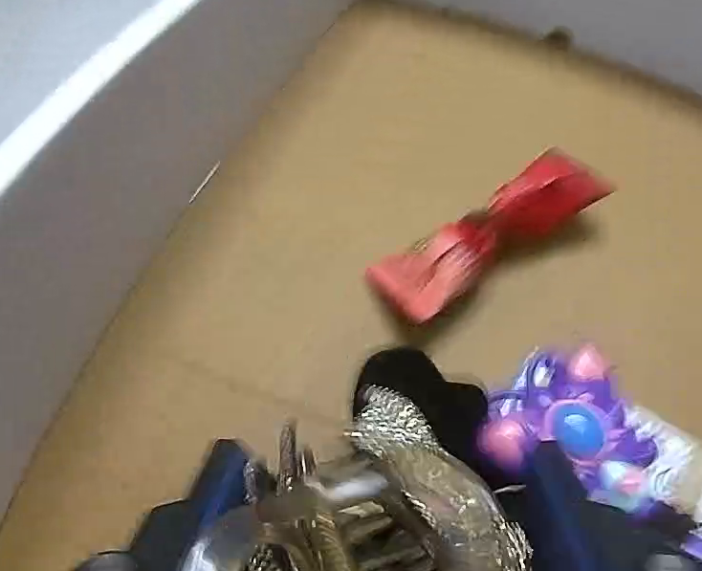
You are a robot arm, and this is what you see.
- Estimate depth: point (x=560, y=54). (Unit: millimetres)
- I'd say 366 millimetres.
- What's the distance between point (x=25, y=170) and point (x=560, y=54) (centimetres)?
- Roughly 34.2 centimetres.
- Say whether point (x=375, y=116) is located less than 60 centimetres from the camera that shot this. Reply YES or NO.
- YES
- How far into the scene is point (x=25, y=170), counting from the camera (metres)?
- Roughly 0.160 metres from the viewpoint.
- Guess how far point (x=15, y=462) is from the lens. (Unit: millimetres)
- It's roughly 185 millimetres from the lens.
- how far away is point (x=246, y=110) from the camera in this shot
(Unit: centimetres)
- 29.4 centimetres, roughly.
